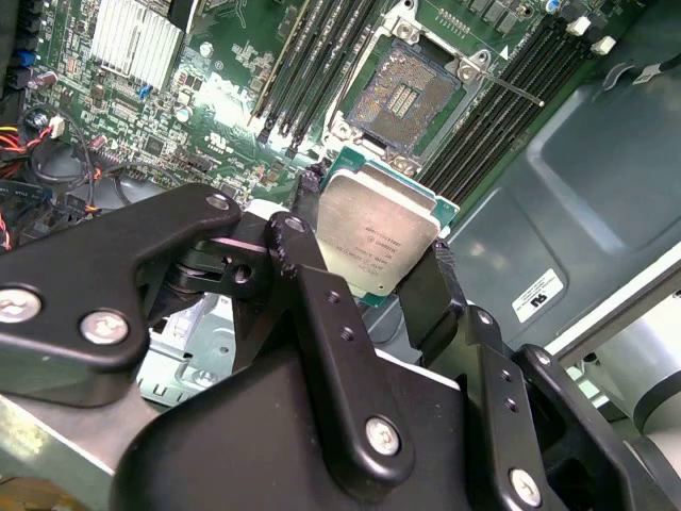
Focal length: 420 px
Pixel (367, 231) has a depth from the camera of 5.8 in.
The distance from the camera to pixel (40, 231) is 10.0 in.
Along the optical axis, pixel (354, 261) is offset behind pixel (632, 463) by 2.4 in.
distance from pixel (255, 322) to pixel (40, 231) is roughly 8.6 in
